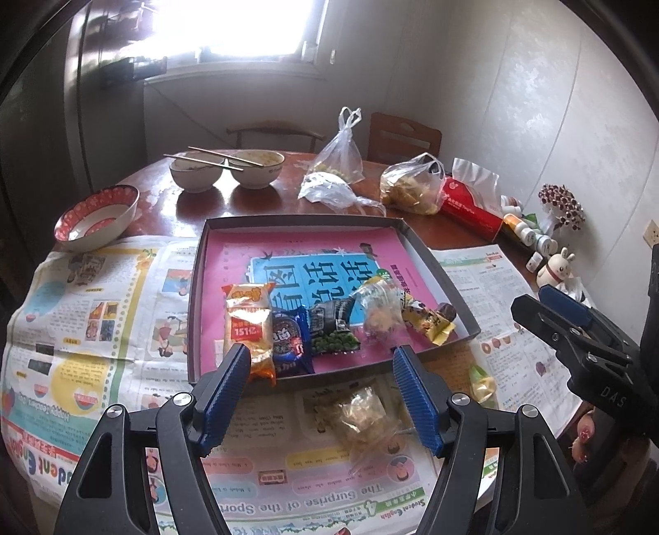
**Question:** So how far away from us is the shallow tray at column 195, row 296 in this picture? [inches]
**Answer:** roughly 9.2 inches

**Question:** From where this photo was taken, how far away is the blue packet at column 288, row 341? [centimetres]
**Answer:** roughly 21.6 centimetres

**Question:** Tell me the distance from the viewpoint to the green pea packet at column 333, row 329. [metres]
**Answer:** roughly 0.224 metres

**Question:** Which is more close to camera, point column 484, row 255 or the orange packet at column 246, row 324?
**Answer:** the orange packet at column 246, row 324

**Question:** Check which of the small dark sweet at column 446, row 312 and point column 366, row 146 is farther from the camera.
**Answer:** point column 366, row 146

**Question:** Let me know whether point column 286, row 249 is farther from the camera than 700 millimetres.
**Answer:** nope

